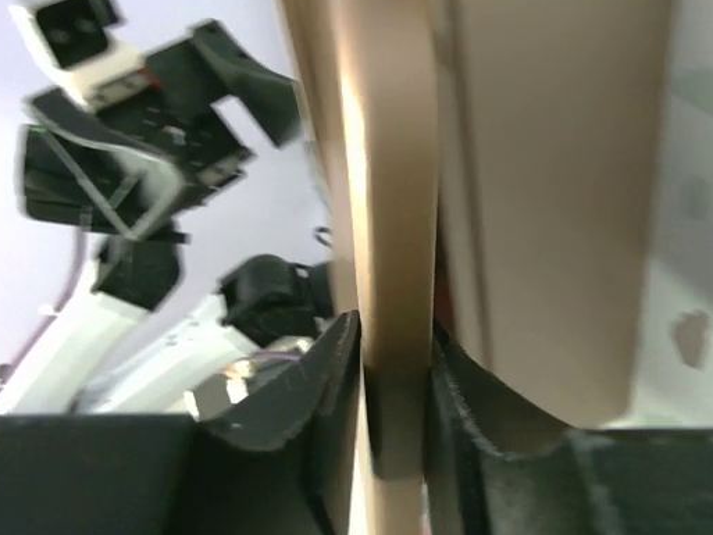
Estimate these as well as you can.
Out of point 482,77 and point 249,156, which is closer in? Point 482,77, I think.
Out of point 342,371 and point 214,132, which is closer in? Point 342,371, I think.
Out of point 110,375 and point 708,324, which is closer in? Point 708,324, I think.
